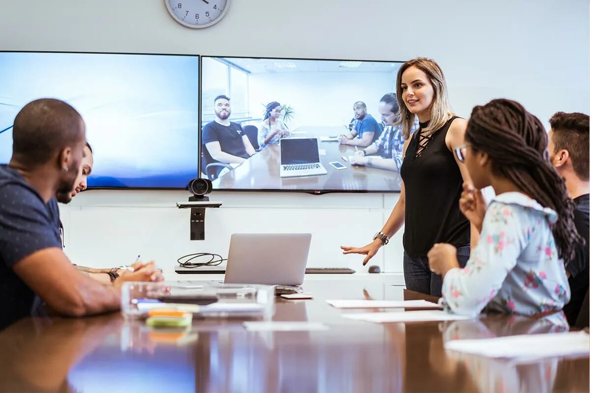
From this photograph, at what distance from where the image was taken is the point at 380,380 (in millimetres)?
881

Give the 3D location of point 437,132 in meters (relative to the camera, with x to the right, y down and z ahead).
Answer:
(0.57, -0.25, 2.49)

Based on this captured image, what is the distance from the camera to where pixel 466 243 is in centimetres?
236

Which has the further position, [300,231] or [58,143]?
[300,231]

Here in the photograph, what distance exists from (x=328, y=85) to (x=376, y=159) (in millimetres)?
578

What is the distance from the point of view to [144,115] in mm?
4008

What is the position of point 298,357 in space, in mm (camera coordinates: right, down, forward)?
(5, 263, 1021)

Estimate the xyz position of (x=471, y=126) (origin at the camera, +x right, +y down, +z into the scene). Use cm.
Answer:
(44, -17, 156)

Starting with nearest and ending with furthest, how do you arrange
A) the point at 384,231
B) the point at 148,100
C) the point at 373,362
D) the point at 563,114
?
the point at 373,362 < the point at 563,114 < the point at 384,231 < the point at 148,100

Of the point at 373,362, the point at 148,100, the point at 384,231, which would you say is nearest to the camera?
the point at 373,362

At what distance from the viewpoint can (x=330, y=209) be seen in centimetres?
413

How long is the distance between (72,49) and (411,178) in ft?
8.48

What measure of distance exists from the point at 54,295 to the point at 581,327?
3.78 feet

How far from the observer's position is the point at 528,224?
4.53ft

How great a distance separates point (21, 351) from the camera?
1063 mm

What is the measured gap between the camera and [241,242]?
7.38 ft

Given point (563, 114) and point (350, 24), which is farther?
point (350, 24)

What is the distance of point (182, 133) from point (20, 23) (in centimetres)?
126

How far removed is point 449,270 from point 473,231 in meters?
0.82

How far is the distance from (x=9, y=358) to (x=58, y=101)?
2.61 feet

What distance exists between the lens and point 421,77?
2.56 meters

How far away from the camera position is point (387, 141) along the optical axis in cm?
414

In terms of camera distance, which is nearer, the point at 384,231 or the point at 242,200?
the point at 384,231
